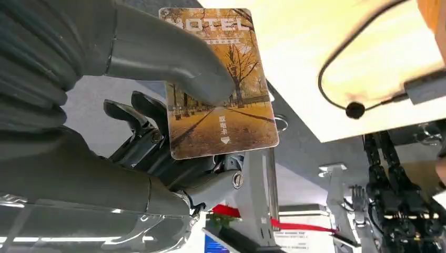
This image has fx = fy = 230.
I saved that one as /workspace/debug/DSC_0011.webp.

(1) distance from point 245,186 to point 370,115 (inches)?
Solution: Approximately 38.3 inches.
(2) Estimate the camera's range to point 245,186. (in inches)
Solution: Approximately 51.3 inches.
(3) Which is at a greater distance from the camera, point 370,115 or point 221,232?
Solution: Point 221,232.
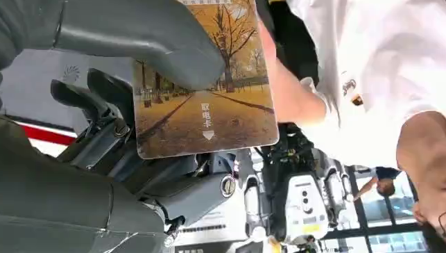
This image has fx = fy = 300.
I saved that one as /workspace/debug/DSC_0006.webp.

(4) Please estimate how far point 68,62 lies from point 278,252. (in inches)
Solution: Approximately 61.2 inches.
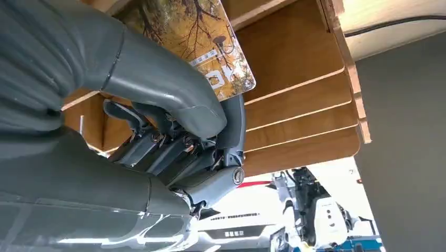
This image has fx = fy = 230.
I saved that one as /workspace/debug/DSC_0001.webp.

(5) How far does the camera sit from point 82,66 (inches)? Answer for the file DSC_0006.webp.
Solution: Approximately 55.1 inches.
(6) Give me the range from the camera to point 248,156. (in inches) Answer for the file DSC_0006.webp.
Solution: Approximately 76.1 inches.
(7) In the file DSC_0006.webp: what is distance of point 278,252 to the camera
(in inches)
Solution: Approximately 71.7 inches.
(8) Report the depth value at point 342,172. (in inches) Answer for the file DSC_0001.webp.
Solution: Approximately 34.1 inches.
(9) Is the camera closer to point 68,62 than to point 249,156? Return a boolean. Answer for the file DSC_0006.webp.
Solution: True
